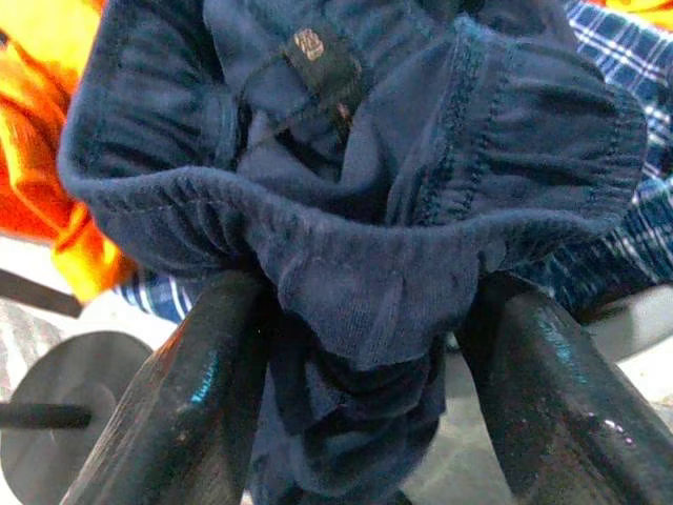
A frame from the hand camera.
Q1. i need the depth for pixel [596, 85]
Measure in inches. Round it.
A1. 4 in.

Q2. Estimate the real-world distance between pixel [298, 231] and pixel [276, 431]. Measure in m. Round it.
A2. Close to 0.06 m.

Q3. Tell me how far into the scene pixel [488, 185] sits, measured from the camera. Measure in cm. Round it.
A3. About 10 cm from the camera.

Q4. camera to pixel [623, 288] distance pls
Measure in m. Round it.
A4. Roughly 0.16 m.

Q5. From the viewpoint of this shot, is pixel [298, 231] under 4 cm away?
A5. No.

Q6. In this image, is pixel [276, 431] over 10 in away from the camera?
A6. No.

